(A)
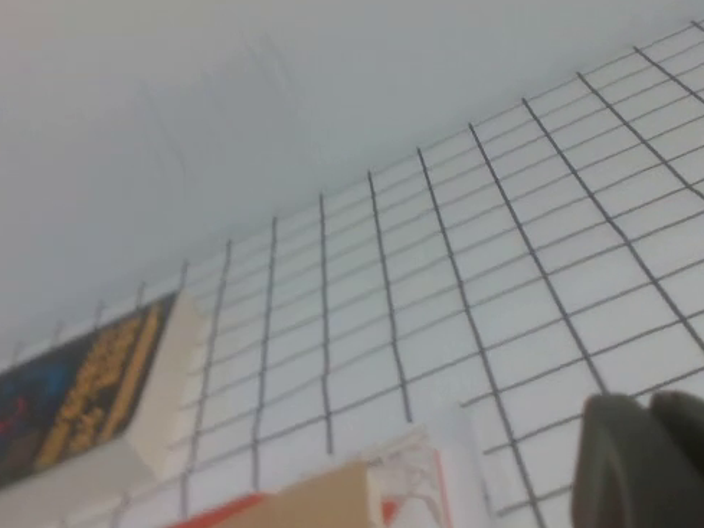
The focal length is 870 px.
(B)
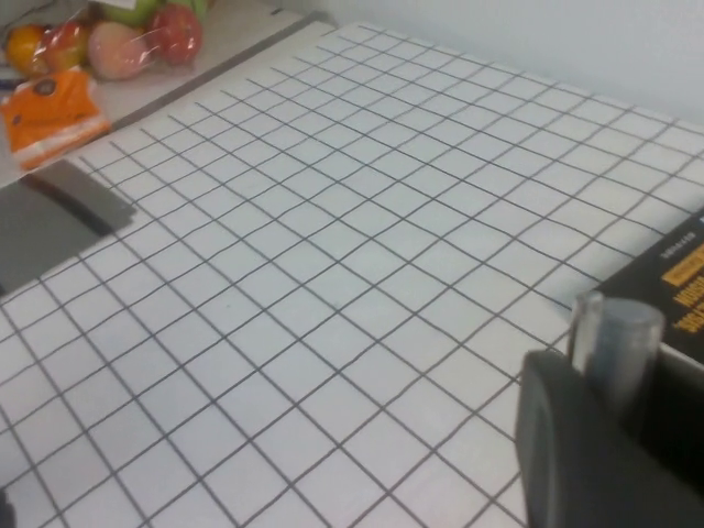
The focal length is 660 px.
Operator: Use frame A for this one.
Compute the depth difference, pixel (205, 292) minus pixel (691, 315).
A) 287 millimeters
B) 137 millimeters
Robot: A)
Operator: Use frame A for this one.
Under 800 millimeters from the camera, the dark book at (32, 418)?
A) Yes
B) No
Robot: A)
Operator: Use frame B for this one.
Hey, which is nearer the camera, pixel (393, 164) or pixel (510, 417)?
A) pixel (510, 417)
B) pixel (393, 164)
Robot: A)
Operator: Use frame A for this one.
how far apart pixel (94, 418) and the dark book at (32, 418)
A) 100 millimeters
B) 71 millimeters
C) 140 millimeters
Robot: B)
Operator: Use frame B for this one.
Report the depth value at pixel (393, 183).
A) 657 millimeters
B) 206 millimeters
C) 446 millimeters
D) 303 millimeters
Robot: A)
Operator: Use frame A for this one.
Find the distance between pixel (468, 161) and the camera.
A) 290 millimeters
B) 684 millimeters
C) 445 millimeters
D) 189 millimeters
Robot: B)
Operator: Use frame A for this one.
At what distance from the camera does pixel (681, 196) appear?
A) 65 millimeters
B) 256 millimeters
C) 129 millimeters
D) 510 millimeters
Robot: D)
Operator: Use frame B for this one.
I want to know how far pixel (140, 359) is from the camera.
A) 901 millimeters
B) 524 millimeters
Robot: B)
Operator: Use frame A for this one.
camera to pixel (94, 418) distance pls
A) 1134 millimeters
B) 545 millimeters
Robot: B)
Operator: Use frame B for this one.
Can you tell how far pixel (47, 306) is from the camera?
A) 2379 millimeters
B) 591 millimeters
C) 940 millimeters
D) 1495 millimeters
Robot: B)
